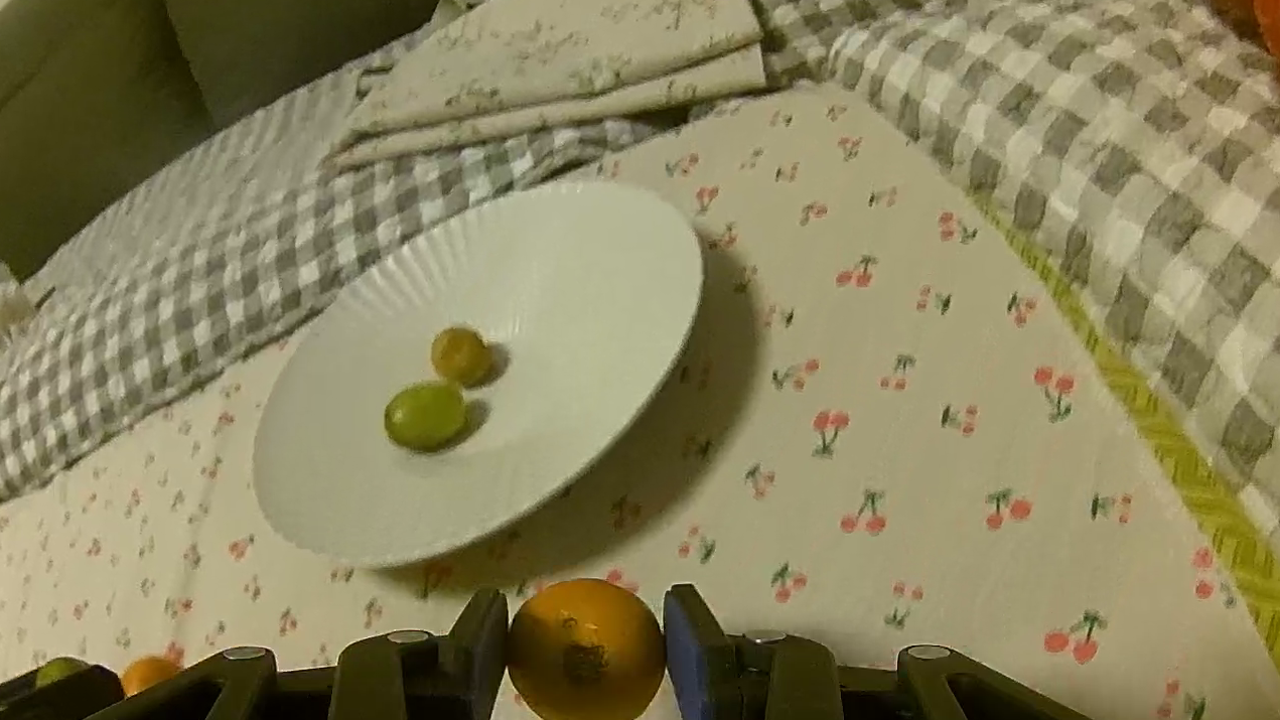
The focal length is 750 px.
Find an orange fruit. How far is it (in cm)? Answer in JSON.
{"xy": [582, 642], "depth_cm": 12.4}
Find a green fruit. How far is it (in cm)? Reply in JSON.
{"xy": [425, 415], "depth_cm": 31.0}
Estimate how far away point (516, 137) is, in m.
0.433
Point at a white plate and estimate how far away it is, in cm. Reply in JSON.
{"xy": [582, 279], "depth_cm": 33.3}
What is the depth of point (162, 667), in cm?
26.9
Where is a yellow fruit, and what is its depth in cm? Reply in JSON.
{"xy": [459, 351], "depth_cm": 32.9}
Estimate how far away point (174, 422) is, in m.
0.455
